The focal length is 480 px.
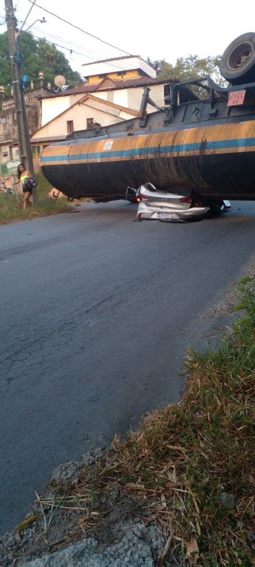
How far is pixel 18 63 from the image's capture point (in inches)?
572

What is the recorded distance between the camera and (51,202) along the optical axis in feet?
48.1

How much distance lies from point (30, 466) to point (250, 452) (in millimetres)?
1130

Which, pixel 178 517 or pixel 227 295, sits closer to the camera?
pixel 178 517

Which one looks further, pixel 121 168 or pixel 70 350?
pixel 121 168

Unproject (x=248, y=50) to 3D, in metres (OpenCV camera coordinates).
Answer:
(2.36, -4.57, 9.47)

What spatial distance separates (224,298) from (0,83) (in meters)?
50.0

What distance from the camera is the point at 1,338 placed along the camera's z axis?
13.7 ft

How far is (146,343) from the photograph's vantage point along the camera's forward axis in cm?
410

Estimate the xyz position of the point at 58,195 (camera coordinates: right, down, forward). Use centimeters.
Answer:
(-235, -300, 1652)

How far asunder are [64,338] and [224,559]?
2.59 m

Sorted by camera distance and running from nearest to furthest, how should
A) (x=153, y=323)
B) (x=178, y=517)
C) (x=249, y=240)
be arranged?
(x=178, y=517)
(x=153, y=323)
(x=249, y=240)

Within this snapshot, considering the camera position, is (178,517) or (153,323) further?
(153,323)

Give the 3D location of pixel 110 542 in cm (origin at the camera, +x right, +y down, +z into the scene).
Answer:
(-7, 104, 194)

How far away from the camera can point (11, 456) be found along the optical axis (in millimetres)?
2617

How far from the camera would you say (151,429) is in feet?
8.43

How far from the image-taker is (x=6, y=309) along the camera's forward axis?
4.87 meters

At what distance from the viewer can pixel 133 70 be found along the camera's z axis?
4131 centimetres

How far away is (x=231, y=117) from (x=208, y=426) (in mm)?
8362

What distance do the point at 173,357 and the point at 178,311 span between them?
41.4 inches

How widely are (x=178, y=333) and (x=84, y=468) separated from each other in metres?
2.05

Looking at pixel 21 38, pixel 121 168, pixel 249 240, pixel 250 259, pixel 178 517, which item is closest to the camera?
pixel 178 517

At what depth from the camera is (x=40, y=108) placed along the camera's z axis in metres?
38.7
